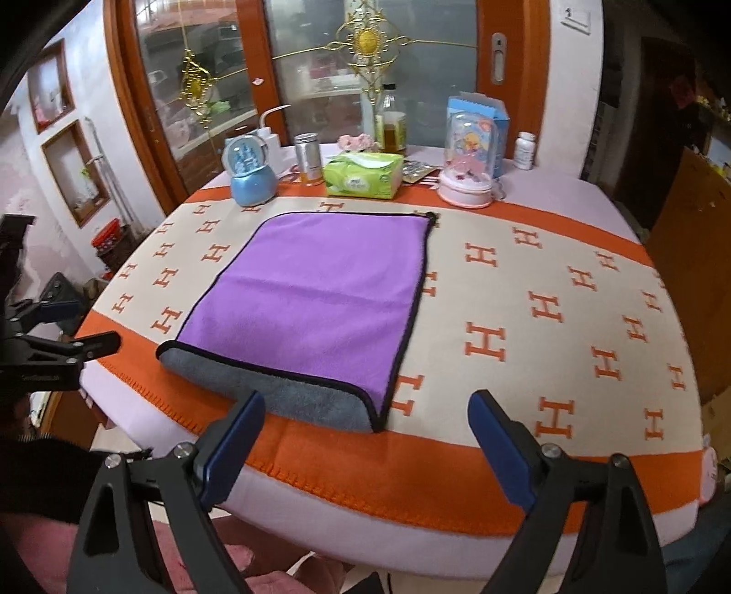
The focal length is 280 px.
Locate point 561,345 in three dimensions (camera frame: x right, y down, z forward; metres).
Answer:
(0.236, 0.038, 0.278)

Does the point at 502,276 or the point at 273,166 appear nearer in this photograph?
the point at 502,276

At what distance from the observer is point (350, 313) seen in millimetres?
325

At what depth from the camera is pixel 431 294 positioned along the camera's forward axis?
34.0 centimetres

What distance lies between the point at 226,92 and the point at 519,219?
6.752ft

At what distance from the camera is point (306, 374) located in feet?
0.915

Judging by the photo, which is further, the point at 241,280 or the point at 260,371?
the point at 241,280

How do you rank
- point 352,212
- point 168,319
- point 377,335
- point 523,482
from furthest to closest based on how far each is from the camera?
point 352,212
point 168,319
point 377,335
point 523,482

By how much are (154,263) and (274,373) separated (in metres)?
0.423

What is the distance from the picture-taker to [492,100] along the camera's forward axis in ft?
1.326

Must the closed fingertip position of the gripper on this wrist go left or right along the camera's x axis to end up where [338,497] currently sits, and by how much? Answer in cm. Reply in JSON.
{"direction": "left", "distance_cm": 2.6}

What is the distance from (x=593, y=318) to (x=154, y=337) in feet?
2.078

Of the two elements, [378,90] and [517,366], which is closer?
[517,366]

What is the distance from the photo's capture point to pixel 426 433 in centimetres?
23.7

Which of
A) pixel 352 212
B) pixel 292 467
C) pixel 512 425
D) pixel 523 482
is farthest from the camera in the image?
pixel 352 212

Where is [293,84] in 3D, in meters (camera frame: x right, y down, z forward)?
(-0.235, -0.735, 0.647)

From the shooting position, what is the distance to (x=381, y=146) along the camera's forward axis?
0.600m

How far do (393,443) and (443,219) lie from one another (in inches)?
14.13

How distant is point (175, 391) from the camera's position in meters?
0.276

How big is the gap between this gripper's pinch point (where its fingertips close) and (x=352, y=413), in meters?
0.117

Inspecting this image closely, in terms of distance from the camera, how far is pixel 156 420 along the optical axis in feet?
0.828

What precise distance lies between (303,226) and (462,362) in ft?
1.079

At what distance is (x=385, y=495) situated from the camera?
20.5cm

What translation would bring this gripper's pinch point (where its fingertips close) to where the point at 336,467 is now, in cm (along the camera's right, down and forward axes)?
(-2.8, 10.1, 9.4)

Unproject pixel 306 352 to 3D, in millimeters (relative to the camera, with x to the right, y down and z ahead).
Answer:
(-65, 42, 295)

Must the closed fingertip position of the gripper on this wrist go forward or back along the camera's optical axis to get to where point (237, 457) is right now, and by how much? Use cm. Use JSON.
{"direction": "back", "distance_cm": 4.4}

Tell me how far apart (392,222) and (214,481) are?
0.421 metres
